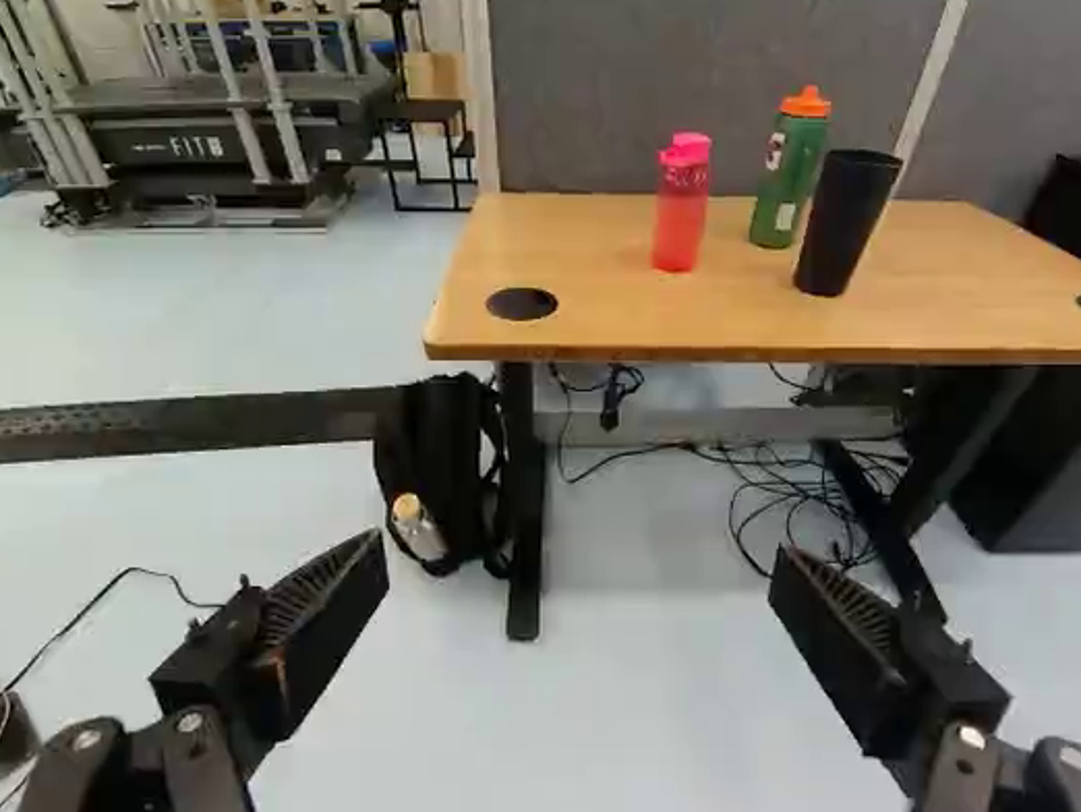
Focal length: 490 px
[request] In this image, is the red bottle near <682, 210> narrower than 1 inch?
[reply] nope
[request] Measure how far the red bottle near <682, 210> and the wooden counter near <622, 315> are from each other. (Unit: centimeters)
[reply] approx. 18.9 centimeters
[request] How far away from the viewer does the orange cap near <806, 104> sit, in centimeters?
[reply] approx. 68.7 centimeters
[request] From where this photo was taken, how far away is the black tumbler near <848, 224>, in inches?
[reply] approx. 24.0 inches
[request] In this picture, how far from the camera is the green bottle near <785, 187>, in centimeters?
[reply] approx. 74.8 centimeters
